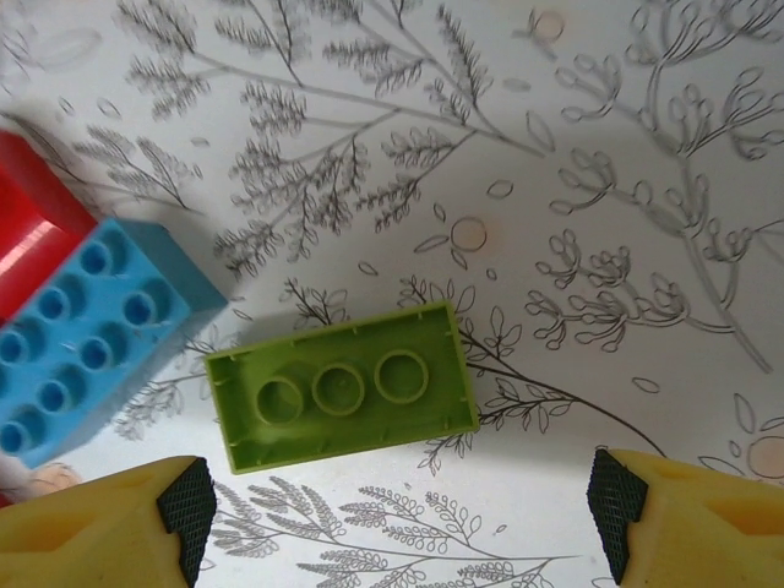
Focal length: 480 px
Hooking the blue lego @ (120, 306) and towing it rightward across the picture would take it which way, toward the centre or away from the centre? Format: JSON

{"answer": "toward the centre"}

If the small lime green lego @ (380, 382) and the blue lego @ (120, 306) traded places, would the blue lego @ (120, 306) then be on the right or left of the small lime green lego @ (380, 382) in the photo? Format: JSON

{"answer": "right"}

